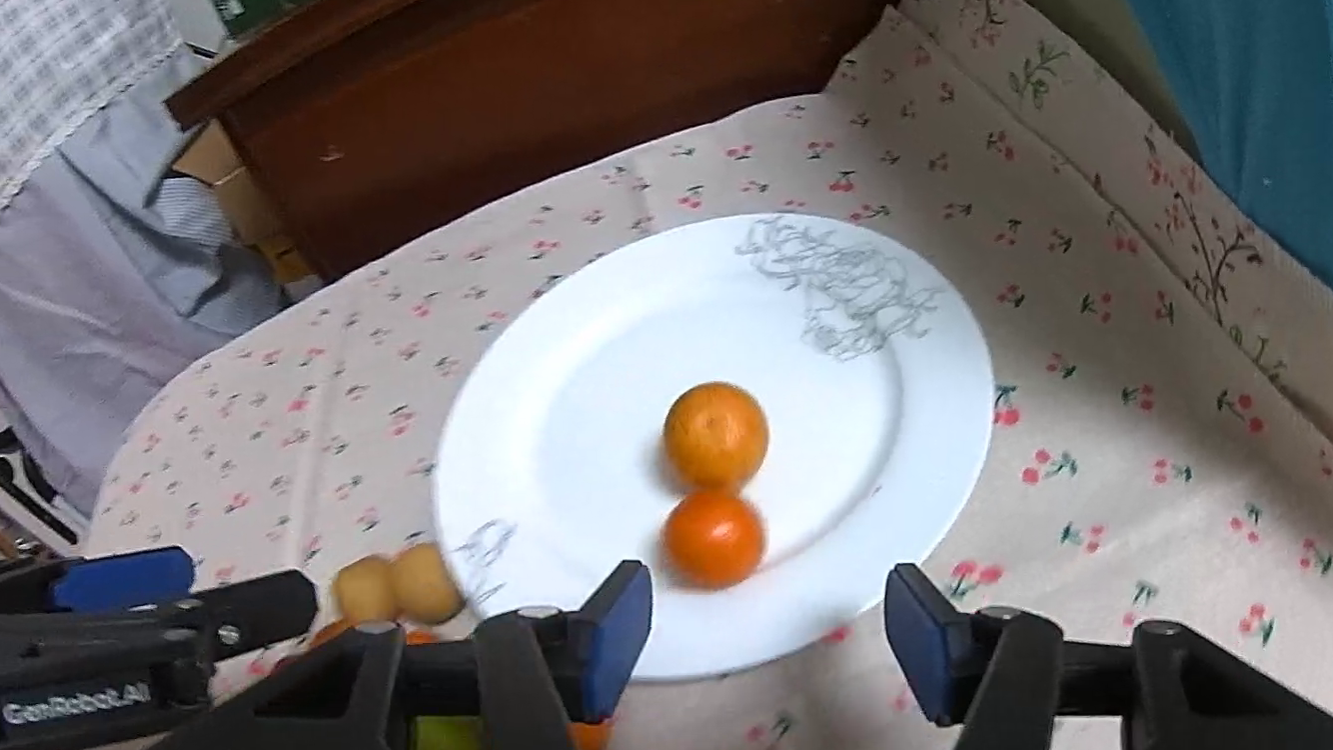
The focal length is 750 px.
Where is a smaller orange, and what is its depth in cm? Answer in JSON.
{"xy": [710, 532], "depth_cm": 20.6}
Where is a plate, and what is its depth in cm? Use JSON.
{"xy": [860, 351], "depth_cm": 27.1}
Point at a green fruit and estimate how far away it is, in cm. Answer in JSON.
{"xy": [450, 744], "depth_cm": 18.3}
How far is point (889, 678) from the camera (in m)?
0.19
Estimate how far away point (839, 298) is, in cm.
28.7
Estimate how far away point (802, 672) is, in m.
0.20
